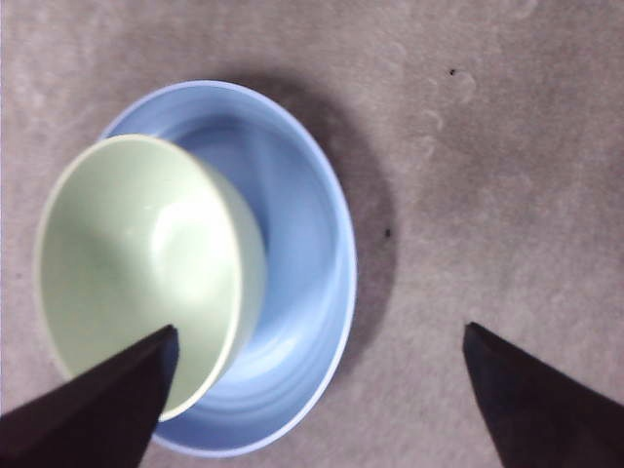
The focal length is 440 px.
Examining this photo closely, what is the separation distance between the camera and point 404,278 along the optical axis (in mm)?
214

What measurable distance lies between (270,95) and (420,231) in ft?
0.369

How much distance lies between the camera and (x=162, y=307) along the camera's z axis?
0.273 m

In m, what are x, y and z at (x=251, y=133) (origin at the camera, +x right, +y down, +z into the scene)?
(-0.038, -0.055, 0.244)

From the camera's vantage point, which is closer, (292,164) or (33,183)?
(292,164)

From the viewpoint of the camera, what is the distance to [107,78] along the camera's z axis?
0.297 meters

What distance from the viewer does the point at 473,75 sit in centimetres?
19.9

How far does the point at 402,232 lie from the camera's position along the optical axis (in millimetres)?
214

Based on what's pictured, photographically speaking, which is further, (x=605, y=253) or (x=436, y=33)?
(x=436, y=33)

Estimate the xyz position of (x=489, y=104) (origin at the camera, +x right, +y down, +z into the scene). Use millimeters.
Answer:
(76, -57, 197)

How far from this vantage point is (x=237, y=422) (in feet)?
0.787

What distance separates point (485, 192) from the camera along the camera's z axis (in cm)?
19.8

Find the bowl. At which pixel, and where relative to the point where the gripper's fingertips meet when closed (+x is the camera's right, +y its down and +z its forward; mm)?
(136, 264), offset (-116, -10, 154)

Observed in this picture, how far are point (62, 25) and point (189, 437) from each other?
0.294 metres

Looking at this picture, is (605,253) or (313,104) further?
(313,104)

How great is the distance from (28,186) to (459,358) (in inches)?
12.87

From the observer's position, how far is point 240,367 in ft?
0.827

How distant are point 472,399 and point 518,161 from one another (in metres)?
0.109
